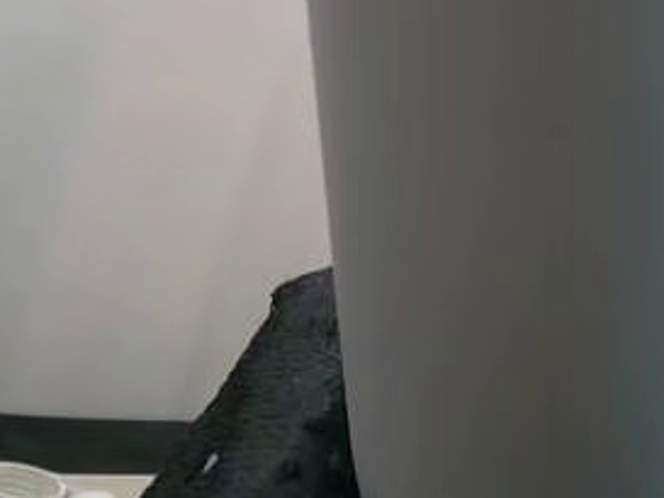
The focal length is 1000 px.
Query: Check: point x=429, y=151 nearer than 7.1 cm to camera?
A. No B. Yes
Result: B
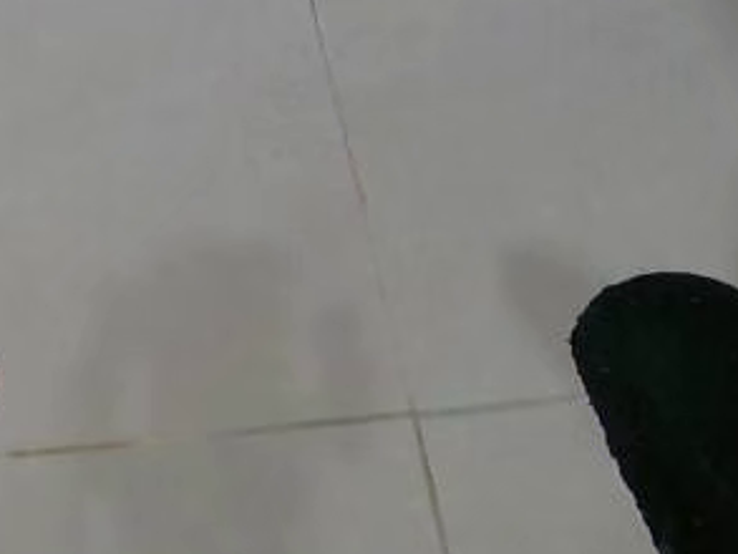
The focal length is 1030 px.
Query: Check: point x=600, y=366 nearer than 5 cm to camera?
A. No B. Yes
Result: A
